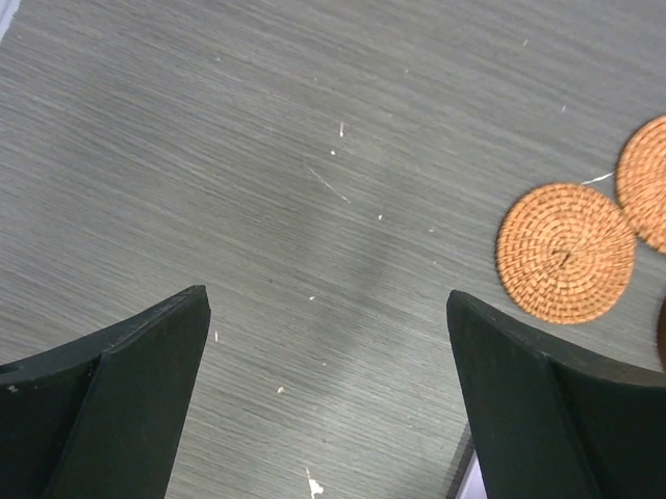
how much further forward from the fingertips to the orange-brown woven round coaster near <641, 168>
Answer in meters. 0.145 m.
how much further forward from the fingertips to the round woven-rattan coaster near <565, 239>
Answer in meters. 0.103 m.
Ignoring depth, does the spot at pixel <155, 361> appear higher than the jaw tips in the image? No.
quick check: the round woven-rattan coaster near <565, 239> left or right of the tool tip My answer: right.
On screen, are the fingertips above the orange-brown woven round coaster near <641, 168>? No.
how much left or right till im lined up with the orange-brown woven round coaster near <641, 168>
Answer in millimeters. 220 mm to the right.
